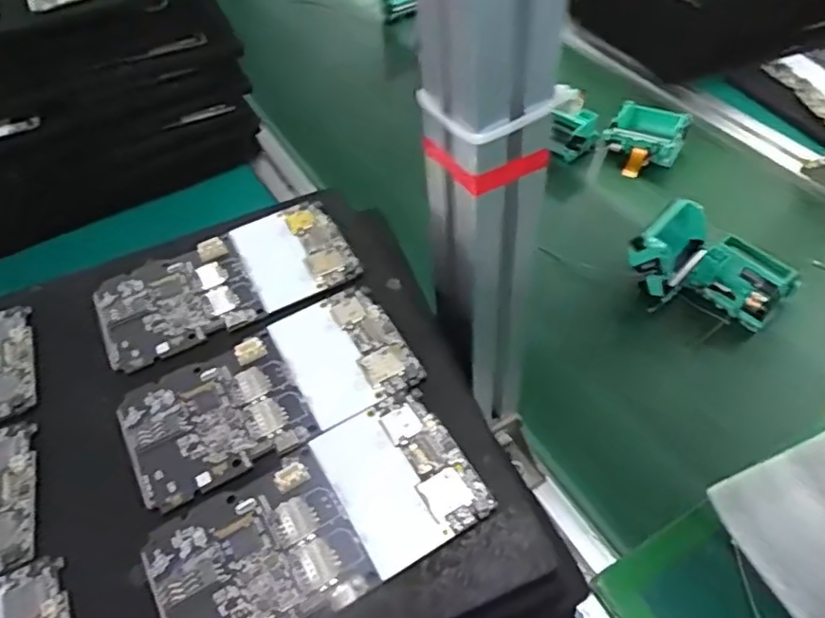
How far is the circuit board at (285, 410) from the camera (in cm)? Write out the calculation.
Edge pixels: (131, 460), (396, 327)
True span ≈ 13.7 cm
Span in the image = sqrt((396 - 131)^2 + (460 - 327)^2) = 297 px
Focal length ≈ 630 px
Depth = focal length * true span / span in the image = 630 * 13.7 / 297 = 29.1 cm
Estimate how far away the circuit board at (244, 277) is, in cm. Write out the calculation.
Edge pixels: (102, 334), (342, 233)
True span ≈ 13.7 cm
Span in the image = sqrt((342 - 102)^2 + (334 - 233)^2) = 260 px
Depth = focal length * true span / span in the image = 630 * 13.7 / 260 = 33.2 cm
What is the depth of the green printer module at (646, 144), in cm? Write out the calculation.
Edge pixels: (601, 136), (686, 135)
True span ≈ 9.0 cm
Span in the image = sqrt((686 - 601)^2 + (136 - 135)^2) = 85 px
Depth = focal length * true span / span in the image = 630 * 9.0 / 85 = 66.7 cm
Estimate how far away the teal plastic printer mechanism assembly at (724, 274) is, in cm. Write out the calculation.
Edge pixels: (633, 237), (764, 325)
True span ≈ 13.3 cm
Span in the image = sqrt((764 - 633)^2 + (325 - 237)^2) = 158 px
Depth = focal length * true span / span in the image = 630 * 13.3 / 158 = 53.0 cm
